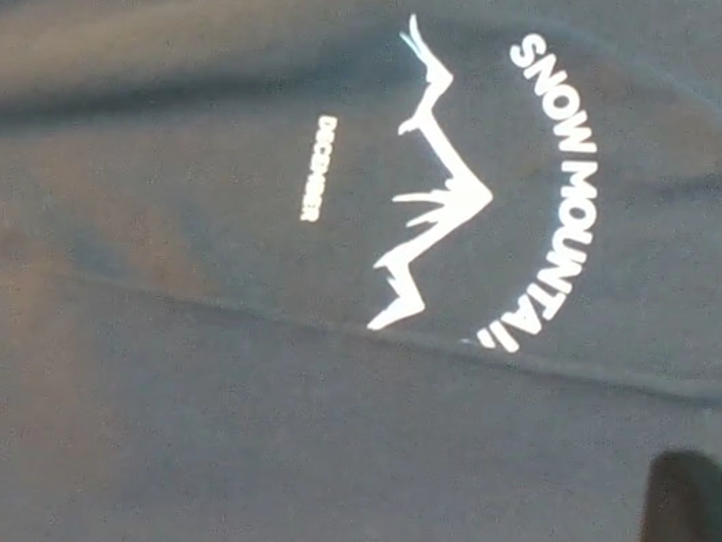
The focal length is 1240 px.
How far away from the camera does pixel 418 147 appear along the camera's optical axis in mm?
322

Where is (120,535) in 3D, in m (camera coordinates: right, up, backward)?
(-0.058, -0.063, -0.299)

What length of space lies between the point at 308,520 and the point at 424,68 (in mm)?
119

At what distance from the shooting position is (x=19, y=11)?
327mm

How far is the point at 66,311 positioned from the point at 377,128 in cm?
9.2

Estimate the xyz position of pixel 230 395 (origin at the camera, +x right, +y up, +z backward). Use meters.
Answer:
(-0.032, -0.030, -0.305)

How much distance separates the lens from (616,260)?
1.036 feet

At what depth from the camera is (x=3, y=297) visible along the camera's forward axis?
1.015ft

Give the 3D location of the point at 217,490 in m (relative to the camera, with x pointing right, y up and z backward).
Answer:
(-0.034, -0.053, -0.301)

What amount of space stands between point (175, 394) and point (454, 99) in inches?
4.10

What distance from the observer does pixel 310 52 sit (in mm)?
326

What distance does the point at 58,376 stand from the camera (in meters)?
0.31

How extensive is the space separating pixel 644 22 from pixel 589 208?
0.05 metres

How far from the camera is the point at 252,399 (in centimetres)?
30.5

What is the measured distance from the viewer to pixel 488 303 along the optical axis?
12.31 inches

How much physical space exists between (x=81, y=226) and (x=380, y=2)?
0.322 feet

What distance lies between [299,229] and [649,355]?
0.09 m

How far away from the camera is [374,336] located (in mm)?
309
